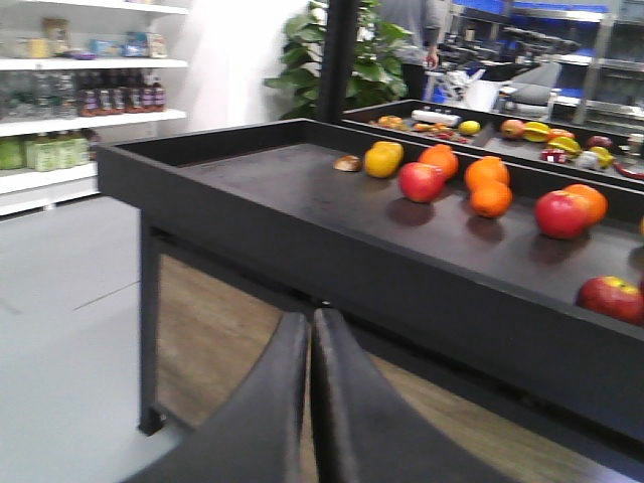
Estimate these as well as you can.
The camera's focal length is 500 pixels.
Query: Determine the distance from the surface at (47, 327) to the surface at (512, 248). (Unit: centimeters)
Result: Approximately 145.7 centimeters.
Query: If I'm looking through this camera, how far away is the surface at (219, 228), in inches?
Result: Approximately 33.9 inches.
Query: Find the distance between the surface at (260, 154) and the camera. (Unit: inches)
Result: Approximately 53.2 inches.
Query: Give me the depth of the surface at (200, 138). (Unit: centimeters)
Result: Approximately 120.5 centimeters.
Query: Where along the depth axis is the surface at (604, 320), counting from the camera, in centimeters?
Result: Approximately 56.0 centimeters.
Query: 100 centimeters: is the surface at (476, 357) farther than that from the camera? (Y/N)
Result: N.
